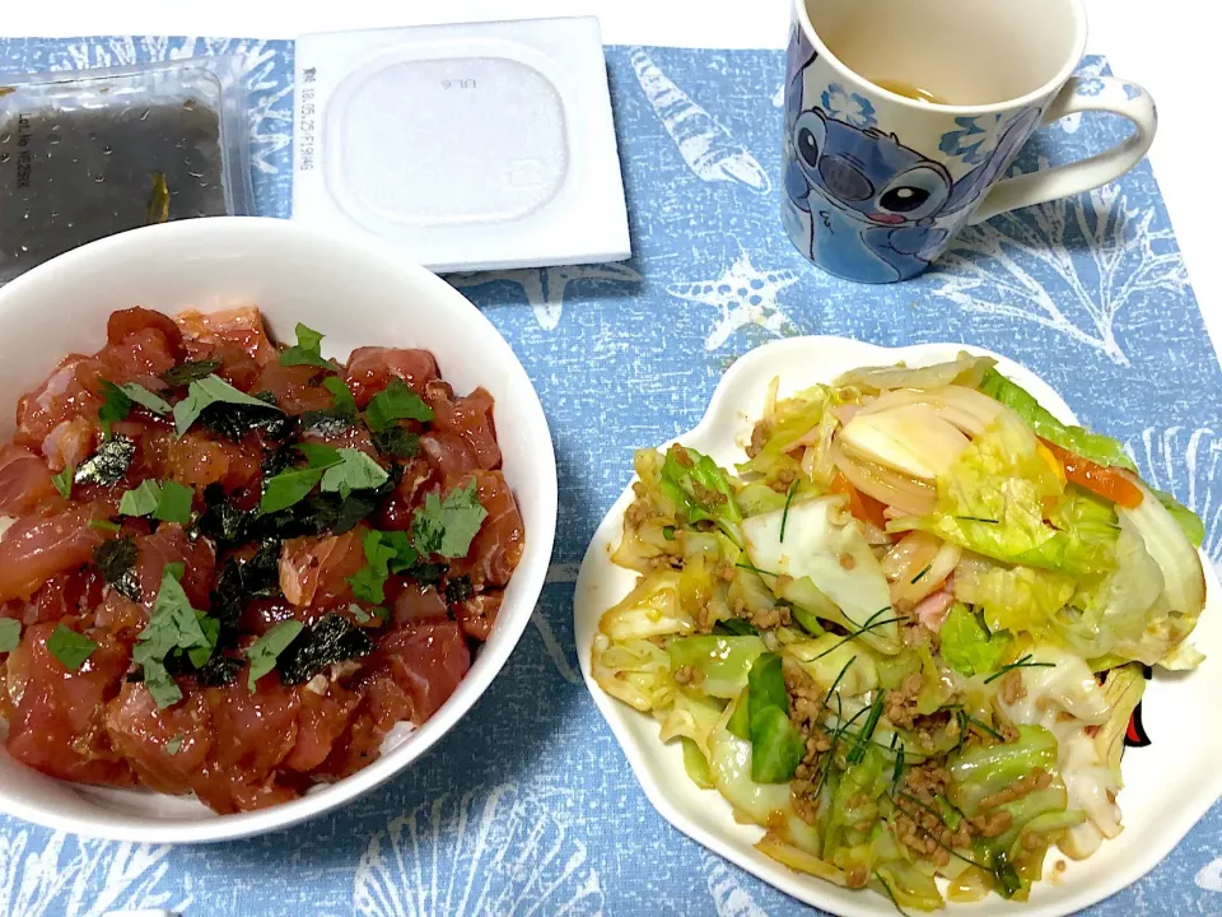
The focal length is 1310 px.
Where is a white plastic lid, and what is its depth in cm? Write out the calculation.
Pixel: (463, 142)
Edges: (298, 113), (619, 170)
Span in pixels = √((619 - 298)² + (170 - 113)²) = 326 px
True span ≈ 10.1 cm
Distance from the camera = focal length × true span / span in pixels = 1310 × 10.1 / 326 = 40.6 cm
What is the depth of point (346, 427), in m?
0.30
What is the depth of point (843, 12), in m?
0.36
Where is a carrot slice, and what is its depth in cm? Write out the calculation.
Pixel: (1096, 478)
Edges: (1040, 441), (1141, 502)
Span in pixels = √((1141 - 1040)² + (502 - 441)²) = 118 px
True span ≈ 3.1 cm
Distance from the camera = focal length × true span / span in pixels = 1310 × 3.1 / 118 = 34.4 cm
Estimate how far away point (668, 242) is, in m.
0.41
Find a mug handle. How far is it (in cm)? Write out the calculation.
Pixel: (1082, 168)
Edges: (973, 224), (1146, 92)
Span in pixels = √((1146 - 973)² + (224 - 92)²) = 218 px
True span ≈ 6.2 cm
Distance from the camera = focal length × true span / span in pixels = 1310 × 6.2 / 218 = 37.3 cm
